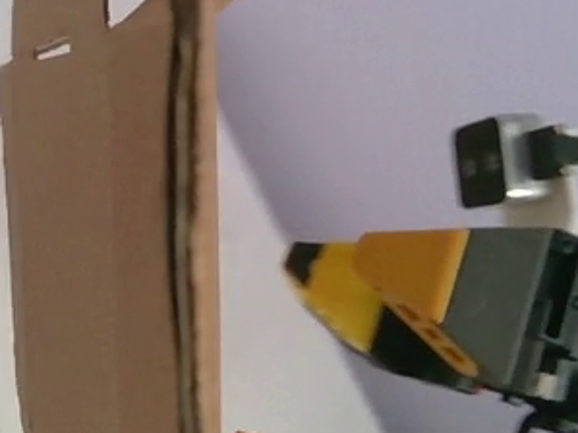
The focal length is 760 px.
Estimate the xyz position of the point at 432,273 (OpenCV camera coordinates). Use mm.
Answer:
(52, 21, 291)

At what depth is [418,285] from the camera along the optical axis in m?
0.292

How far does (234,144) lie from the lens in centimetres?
76.0

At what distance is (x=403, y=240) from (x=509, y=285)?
0.044 m

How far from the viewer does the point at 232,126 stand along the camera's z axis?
77.7cm

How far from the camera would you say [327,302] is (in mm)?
372

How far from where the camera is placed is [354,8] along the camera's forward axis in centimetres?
71.1

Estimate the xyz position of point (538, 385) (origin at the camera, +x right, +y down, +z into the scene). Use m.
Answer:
(0.088, 0.060, 0.284)

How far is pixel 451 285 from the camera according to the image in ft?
0.941

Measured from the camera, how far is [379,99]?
725mm

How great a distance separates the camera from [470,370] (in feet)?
0.954

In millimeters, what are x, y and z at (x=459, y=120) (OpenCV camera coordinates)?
(152, -87, 705)

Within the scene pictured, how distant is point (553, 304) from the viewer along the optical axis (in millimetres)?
287
